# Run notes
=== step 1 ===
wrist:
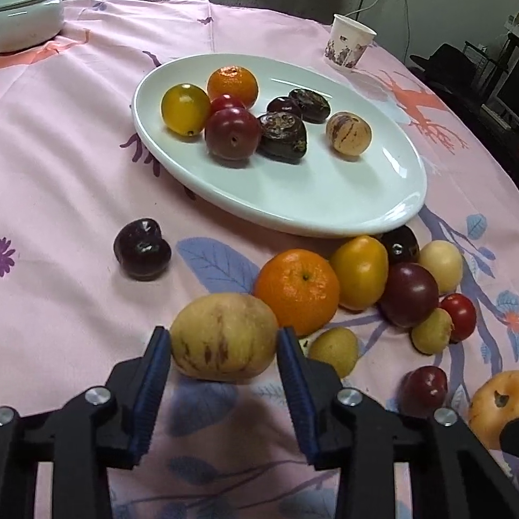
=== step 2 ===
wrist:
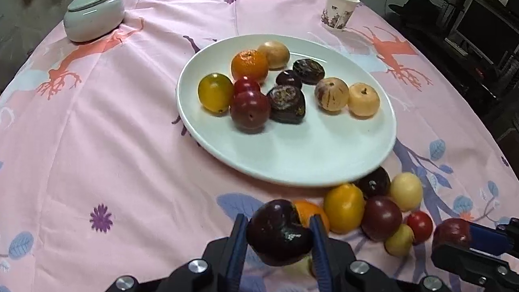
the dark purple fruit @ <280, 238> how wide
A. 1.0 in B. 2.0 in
A. 1.0 in
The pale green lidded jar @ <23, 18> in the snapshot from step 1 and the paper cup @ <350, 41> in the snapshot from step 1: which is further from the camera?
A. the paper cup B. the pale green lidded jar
A. the paper cup
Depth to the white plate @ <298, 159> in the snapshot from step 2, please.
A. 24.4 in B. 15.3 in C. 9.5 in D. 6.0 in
C. 9.5 in
